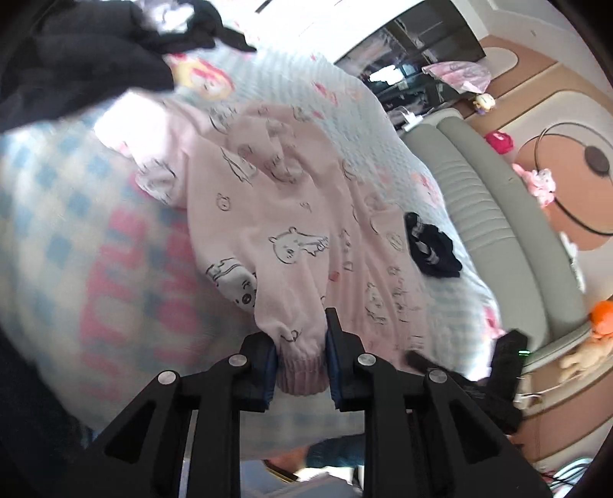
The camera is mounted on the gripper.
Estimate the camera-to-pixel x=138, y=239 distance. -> 10.6cm
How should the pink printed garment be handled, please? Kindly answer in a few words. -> Grip gently and avoid stretching the fabric.
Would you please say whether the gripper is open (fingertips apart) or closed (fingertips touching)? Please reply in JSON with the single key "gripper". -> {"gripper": "open"}
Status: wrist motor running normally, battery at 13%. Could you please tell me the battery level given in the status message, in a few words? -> The battery is at 13%.
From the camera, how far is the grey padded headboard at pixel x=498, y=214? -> 75.5cm
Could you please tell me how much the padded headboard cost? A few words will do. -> Sorry, the photo can't show its price.
